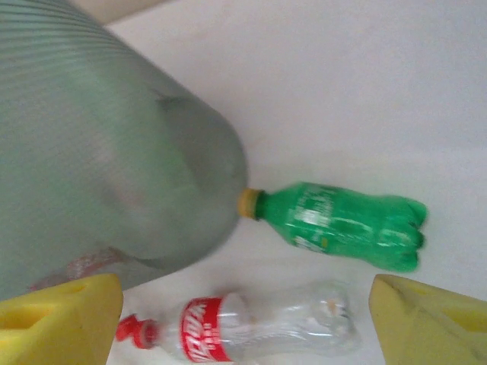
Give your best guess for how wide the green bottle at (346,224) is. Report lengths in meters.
Approximately 0.057 m.
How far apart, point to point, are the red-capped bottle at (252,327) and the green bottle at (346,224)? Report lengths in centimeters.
Approximately 13.6 cm.
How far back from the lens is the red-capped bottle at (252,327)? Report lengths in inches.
Approximately 11.2 in.
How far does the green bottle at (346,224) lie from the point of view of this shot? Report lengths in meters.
Approximately 0.239 m.
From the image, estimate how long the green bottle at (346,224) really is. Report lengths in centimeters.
Approximately 15.8 cm.
